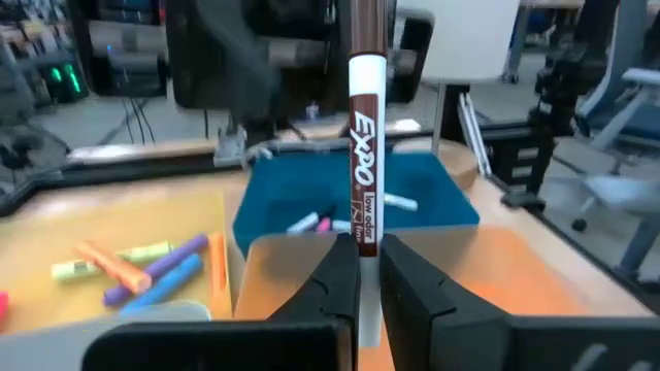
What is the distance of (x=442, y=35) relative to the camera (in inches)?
16.41

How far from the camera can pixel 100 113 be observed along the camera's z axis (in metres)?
3.571

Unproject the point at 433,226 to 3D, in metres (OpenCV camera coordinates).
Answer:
(0.130, 0.048, 0.431)

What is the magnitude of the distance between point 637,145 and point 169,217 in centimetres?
193.5

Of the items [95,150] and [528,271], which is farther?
[95,150]

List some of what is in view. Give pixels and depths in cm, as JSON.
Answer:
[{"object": "brown-capped white marker", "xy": [367, 164], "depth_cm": 9.1}]

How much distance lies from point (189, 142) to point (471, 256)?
58.2 centimetres

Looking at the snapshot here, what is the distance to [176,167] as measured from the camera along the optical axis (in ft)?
1.880

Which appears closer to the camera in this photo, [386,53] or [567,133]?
[386,53]

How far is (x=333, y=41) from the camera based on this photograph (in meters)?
0.173

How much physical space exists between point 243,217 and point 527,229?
0.353m

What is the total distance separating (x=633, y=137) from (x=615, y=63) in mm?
343

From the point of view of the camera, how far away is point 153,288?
32.6 cm

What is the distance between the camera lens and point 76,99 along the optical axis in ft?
13.221

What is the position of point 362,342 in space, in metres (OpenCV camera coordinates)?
(0.009, 0.046, 0.099)

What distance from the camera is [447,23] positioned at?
0.410 metres

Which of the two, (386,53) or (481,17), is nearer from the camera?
(386,53)

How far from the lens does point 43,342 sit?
0.210 m
